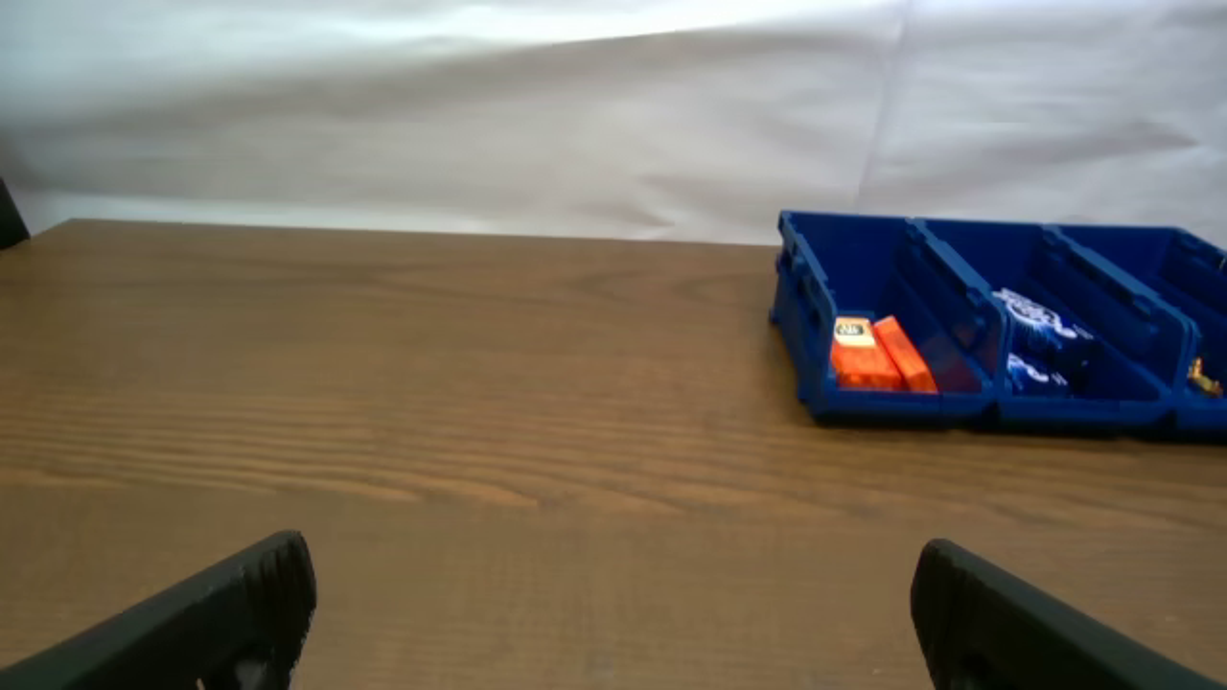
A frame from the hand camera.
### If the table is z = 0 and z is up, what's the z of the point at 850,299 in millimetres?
18 millimetres.

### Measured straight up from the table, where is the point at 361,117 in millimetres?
113 millimetres.

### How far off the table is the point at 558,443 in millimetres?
0 millimetres.

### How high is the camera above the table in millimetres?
245 millimetres.

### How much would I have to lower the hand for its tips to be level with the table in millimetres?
162 millimetres.

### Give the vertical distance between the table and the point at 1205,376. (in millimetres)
19 millimetres.

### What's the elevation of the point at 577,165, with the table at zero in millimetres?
79 millimetres.

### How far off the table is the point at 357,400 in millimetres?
0 millimetres.

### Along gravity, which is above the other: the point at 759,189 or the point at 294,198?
The point at 759,189.

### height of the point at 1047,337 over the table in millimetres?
51 millimetres.

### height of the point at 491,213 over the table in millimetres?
30 millimetres.

